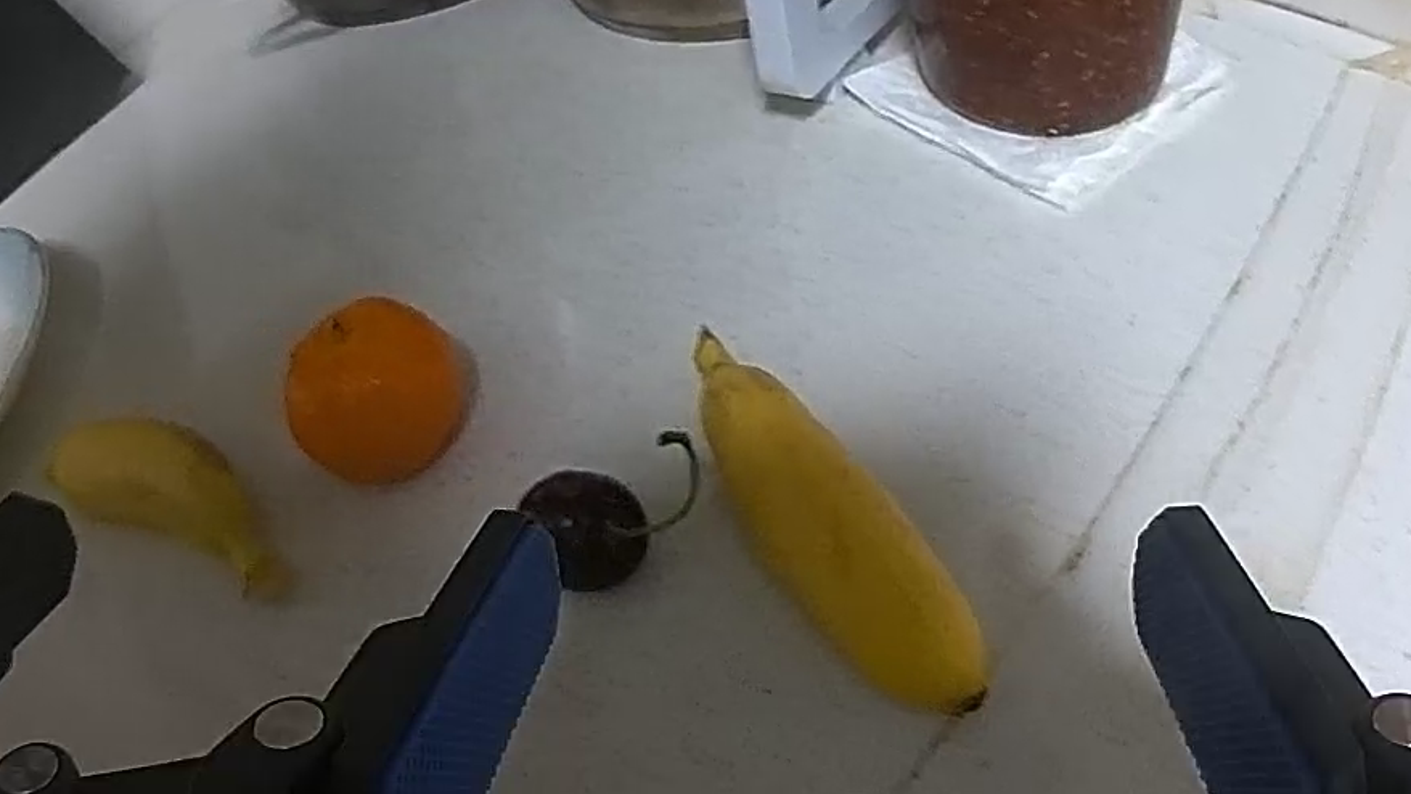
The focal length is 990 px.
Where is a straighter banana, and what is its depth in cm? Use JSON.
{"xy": [839, 544], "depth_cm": 18.3}
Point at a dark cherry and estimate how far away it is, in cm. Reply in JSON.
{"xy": [598, 527], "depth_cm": 19.7}
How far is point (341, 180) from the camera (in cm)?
33.6
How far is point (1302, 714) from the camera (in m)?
0.073
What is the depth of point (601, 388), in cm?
25.2
